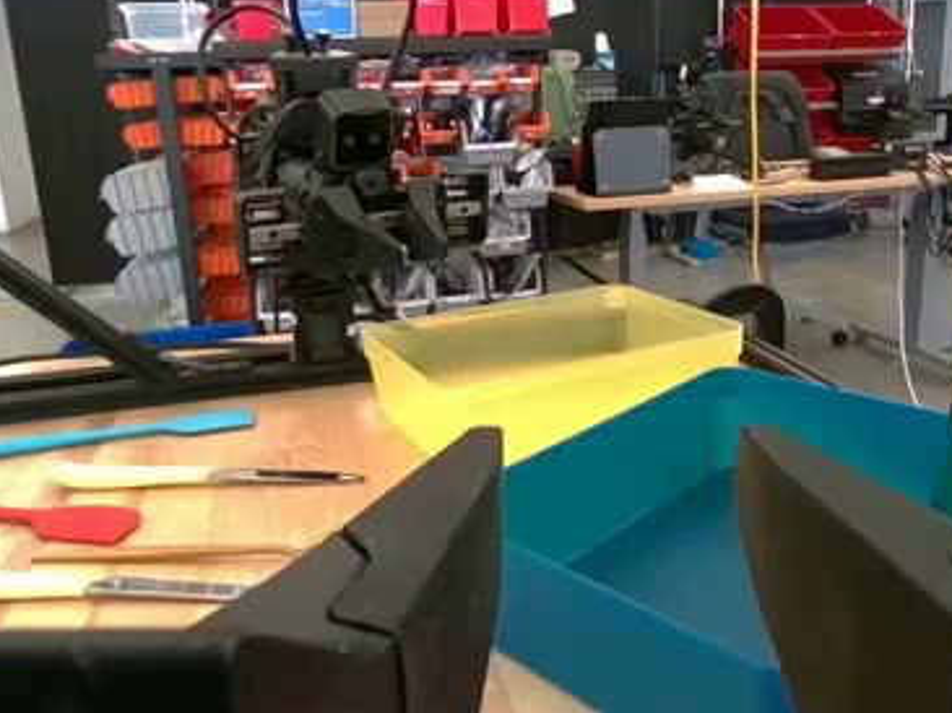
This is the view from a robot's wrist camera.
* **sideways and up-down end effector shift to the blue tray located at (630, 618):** Right: 2cm, down: 16cm.
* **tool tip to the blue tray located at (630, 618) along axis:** 16cm.
